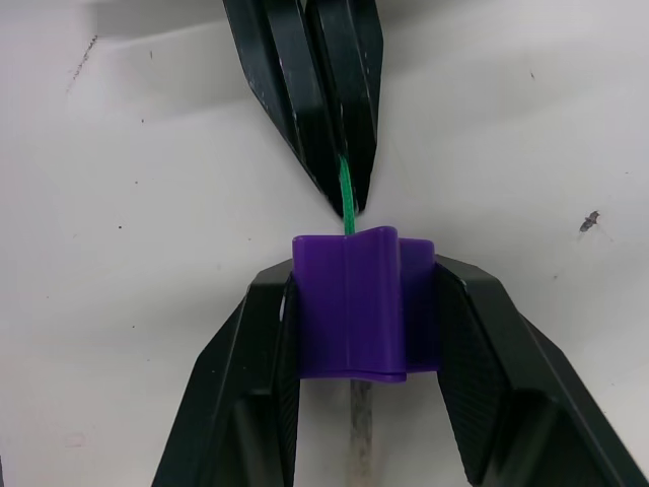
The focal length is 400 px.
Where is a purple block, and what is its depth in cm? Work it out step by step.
Location: (359, 334)
Opposite edges: (362, 232), (368, 378)
Apparent span = √((368 - 362)² + (378 - 232)²) = 146 px
Actual span ≈ 2.9 cm
Depth = focal length · actual span / apparent span = 400 · 2.9 / 146 = 7.9 cm
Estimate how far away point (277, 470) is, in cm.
6.7
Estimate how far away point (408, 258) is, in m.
0.084
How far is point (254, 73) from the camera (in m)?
0.093
